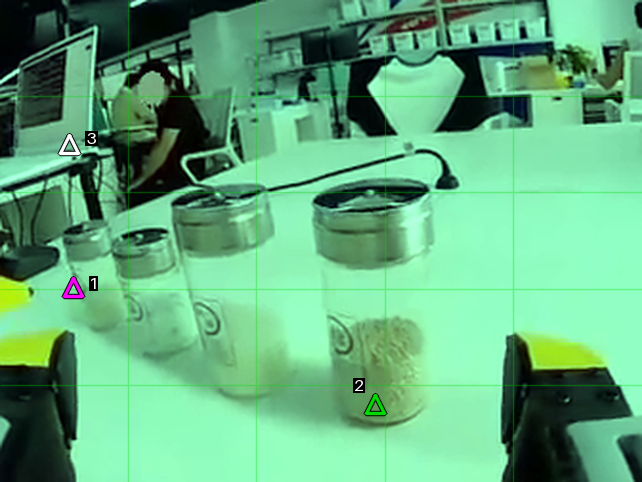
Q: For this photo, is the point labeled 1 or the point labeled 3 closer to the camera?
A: The point labeled 1.
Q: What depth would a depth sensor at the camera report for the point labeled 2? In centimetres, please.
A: 19.1 centimetres.
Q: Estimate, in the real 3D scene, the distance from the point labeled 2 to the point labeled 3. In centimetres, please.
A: 74.3 centimetres.
